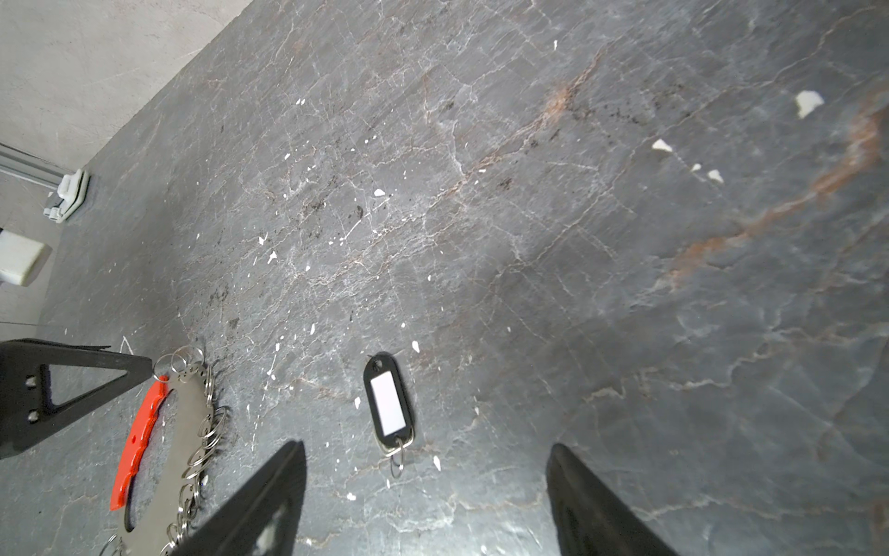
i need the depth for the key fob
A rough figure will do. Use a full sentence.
The key fob is at a depth of 0.18 metres.
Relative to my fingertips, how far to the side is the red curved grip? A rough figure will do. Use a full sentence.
Relative to the jaws, the side-to-side position of the red curved grip is 0.26 metres left.
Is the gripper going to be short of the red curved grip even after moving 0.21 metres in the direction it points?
No.
